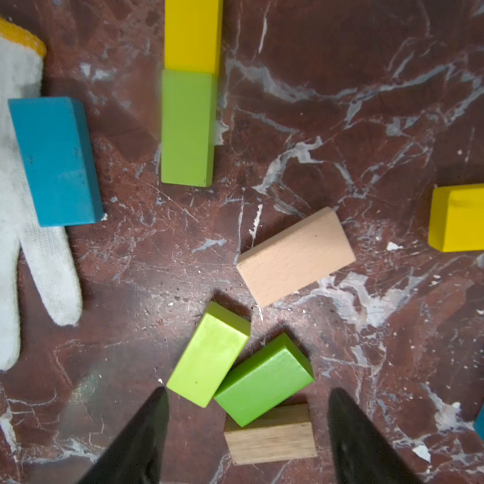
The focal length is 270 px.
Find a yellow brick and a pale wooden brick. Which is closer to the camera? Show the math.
Yellow brick: at (192, 33), depth ~ 12.4 cm
Pale wooden brick: at (296, 256), depth ~ 14.7 cm
Compare the depths: 12.4 < 14.7
Closer to the camera: yellow brick
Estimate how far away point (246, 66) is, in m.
0.137
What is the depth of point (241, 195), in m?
0.155
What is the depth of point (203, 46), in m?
0.125
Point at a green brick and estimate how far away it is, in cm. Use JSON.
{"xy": [188, 128], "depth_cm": 13.5}
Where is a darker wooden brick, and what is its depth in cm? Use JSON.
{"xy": [272, 438], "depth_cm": 18.2}
